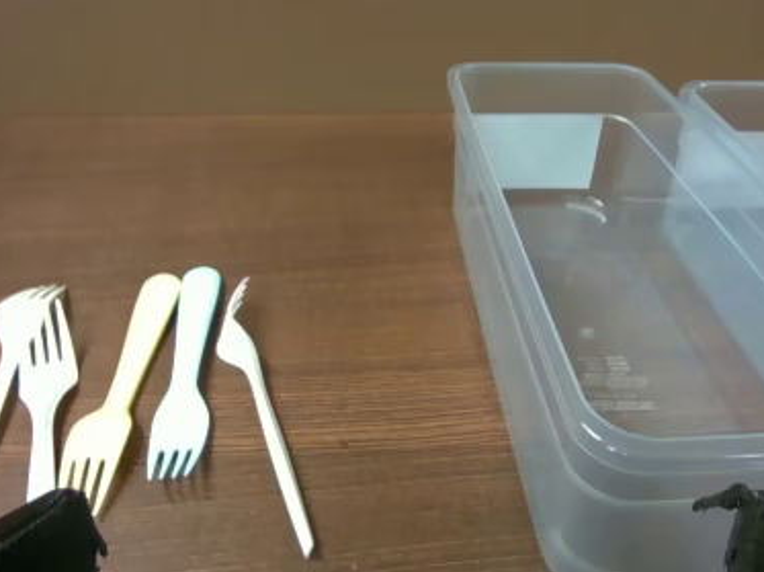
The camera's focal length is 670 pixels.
Q1. How far to the left or right of where the gripper is pointing is the container at column 681, row 386?
1) right by 13.6 cm
2) left by 13.6 cm
A1. 1)

Q2. Quick one: fingertip distance to the white plastic fork at column 179, row 429?
1) 46.8 cm
2) 32.9 cm
3) 66.5 cm
4) 23.1 cm
A2. 4)

Q3. Distance from the jaw tips to the container at column 681, row 386 along the approach axis?
1) 13.9 cm
2) 9.1 cm
3) 21.2 cm
4) 5.9 cm
A3. 3)

